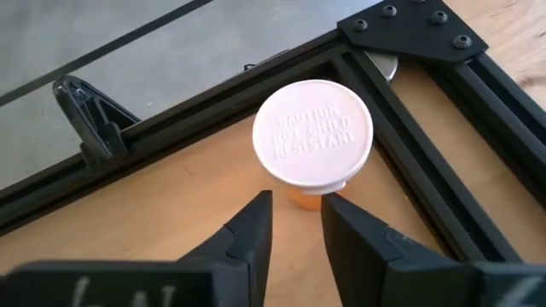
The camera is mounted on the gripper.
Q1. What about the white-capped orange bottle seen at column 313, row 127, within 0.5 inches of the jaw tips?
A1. No.

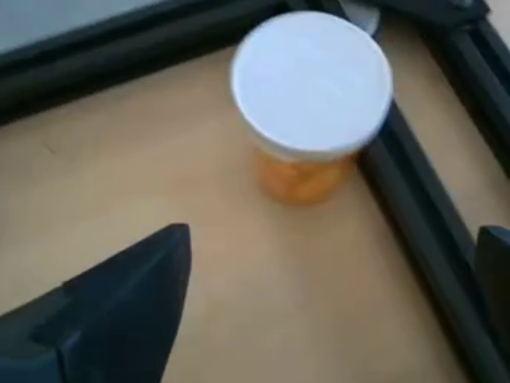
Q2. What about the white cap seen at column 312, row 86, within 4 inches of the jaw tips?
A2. Yes.

